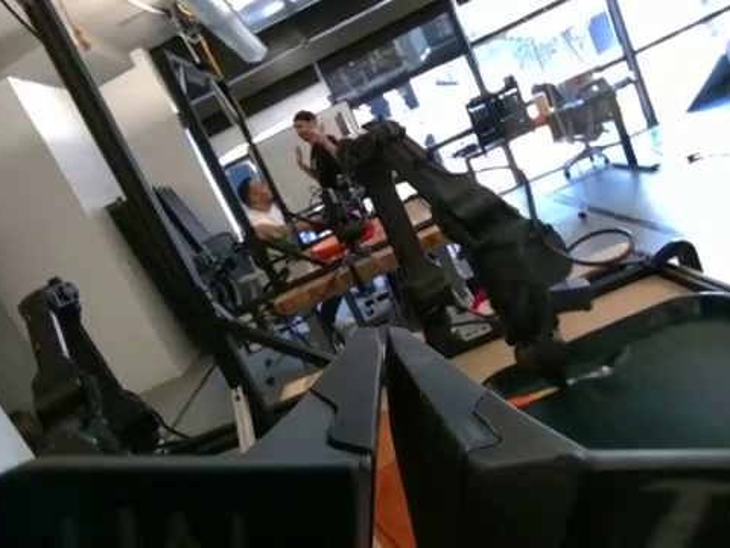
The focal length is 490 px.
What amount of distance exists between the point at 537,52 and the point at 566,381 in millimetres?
4367

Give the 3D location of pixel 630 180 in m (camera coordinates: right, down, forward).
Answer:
(1.987, -0.702, 3.762)

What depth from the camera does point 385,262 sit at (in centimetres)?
176.3

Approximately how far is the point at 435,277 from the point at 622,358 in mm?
300

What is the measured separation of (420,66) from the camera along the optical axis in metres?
4.39

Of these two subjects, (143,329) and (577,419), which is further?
(143,329)

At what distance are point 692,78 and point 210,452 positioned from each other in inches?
193.24

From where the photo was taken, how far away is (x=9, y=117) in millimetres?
3521

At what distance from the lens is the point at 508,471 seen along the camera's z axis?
0.05 meters

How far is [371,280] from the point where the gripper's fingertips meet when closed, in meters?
1.69

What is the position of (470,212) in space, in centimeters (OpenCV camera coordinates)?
(12.4, -7.3, 58.8)

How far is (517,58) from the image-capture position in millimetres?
4323

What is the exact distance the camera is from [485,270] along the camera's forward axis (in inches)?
23.60

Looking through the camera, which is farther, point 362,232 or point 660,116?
point 660,116

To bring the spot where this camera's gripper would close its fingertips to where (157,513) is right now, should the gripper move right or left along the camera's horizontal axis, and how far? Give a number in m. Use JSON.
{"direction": "left", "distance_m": 0.021}

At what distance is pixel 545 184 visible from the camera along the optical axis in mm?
4331

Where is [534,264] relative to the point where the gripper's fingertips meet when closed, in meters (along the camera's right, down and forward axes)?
(0.181, -0.029, 0.445)

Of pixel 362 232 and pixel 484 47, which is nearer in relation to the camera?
pixel 362 232

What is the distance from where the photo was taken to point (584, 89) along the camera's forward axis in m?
4.01

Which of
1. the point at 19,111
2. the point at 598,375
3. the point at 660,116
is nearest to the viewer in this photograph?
the point at 598,375

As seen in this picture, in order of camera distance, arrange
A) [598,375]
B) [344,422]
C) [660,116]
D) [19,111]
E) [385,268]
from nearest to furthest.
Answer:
[344,422] → [598,375] → [385,268] → [19,111] → [660,116]

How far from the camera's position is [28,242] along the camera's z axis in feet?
12.18

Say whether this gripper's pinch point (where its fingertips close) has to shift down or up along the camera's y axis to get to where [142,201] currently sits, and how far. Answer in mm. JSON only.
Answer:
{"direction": "up", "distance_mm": 133}

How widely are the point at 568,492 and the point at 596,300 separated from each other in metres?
0.86

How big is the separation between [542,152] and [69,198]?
3.77 m

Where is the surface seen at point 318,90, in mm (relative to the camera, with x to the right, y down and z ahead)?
(-422, -1659, 4442)

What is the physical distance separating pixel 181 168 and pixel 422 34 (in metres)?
2.38
